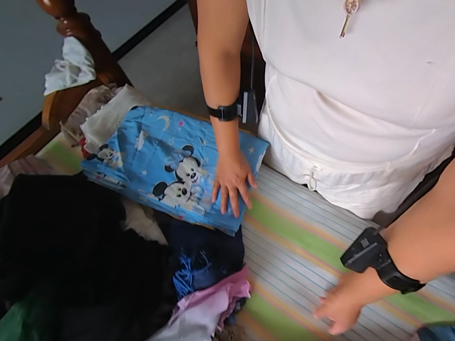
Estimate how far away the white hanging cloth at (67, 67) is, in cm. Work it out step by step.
Endpoints: (68, 36), (68, 88)
Real size ≈ 19.6 cm
Size in pixels = 88 - 36 = 52 px
Focal length ≈ 220 px
Distance = focal length × real size / size in pixels = 220 × 19.6 / 52 = 82.9 cm
